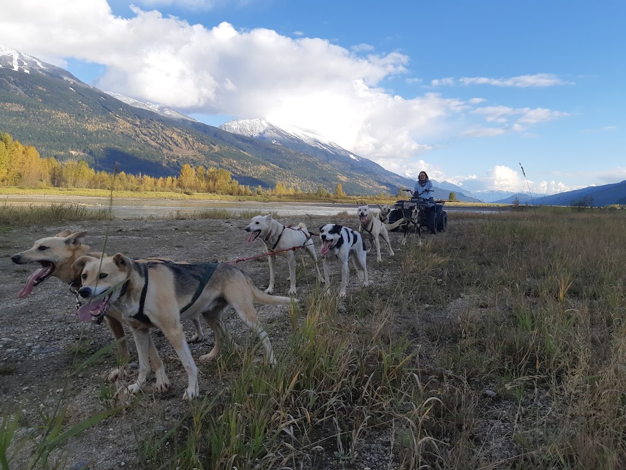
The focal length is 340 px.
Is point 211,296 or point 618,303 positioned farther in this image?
point 618,303

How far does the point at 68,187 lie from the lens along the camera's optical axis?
69438 mm

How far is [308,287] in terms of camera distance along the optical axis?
6.02 metres

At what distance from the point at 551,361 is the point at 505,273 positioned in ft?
12.1

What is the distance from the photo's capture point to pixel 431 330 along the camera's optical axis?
4297 millimetres

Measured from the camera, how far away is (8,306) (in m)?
5.14

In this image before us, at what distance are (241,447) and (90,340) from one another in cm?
319

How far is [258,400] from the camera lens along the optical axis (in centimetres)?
251

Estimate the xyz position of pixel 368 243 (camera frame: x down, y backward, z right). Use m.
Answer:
(0.30, -12.43, 2.04)

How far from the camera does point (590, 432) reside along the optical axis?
7.77 feet

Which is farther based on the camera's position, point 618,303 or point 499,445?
point 618,303

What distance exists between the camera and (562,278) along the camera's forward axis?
202 inches

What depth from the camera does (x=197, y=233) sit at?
13469 mm

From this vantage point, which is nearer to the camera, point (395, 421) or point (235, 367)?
point (395, 421)

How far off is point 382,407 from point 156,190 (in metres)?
86.3

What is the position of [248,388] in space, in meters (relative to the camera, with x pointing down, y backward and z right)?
(1.25, -2.78, -0.53)

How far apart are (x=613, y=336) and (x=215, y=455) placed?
391cm

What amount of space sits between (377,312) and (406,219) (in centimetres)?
823

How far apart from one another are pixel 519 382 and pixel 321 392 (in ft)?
6.15

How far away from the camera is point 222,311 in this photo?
3.88 metres

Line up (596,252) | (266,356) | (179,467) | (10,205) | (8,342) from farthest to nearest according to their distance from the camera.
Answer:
(10,205), (596,252), (8,342), (266,356), (179,467)

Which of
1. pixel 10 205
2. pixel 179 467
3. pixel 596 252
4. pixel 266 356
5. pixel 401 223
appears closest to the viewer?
pixel 179 467

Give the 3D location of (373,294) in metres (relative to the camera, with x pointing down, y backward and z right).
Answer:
(1.08, -6.19, 1.09)
